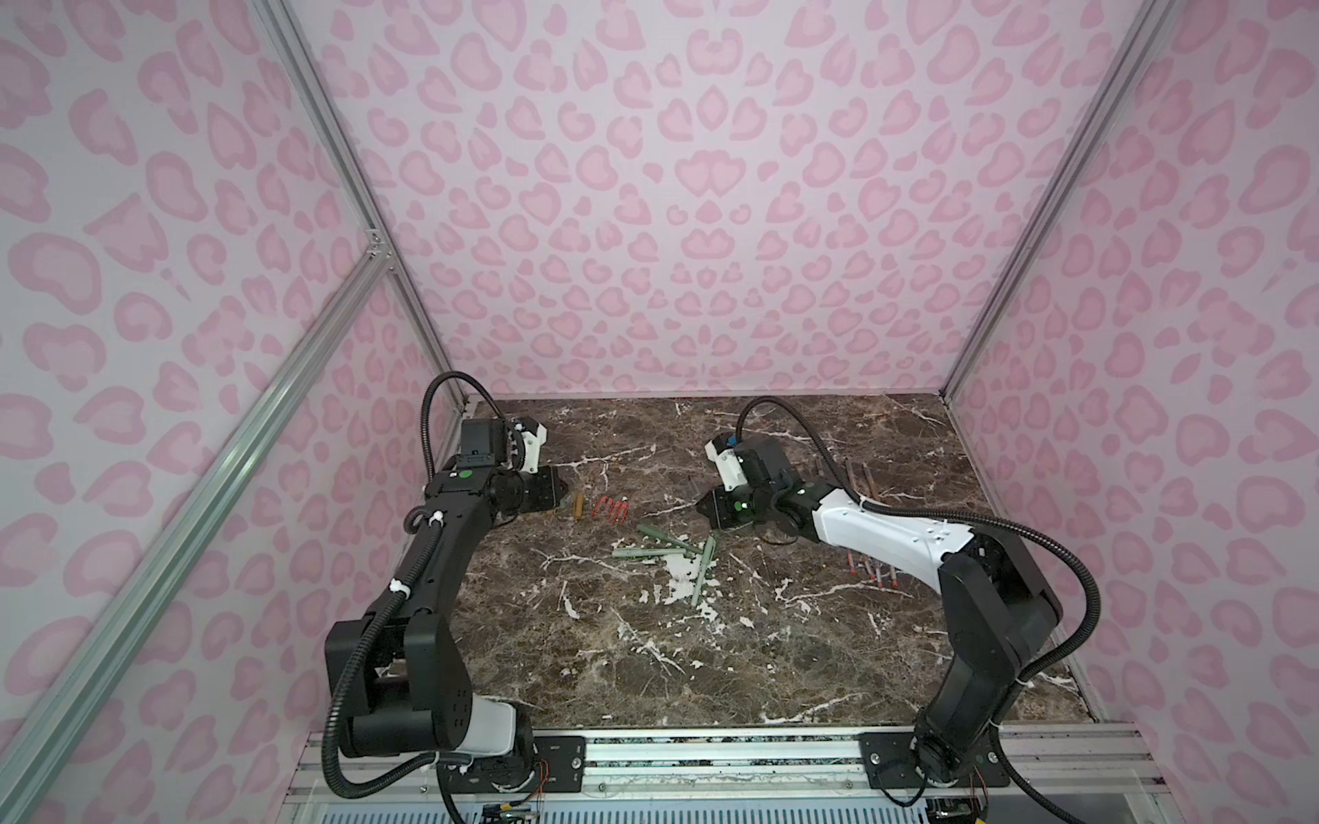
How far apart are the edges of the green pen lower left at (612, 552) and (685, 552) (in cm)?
13.7
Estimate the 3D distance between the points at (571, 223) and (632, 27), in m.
0.315
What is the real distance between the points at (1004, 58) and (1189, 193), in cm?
31.9
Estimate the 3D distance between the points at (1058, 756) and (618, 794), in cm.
65.1
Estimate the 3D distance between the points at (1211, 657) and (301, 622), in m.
1.265
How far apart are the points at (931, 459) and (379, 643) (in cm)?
105.8
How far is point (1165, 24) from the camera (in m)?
0.699
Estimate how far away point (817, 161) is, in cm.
87.7
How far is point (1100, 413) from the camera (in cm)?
84.5
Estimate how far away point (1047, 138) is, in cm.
84.1
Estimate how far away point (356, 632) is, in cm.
42.7
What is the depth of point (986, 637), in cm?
47.0
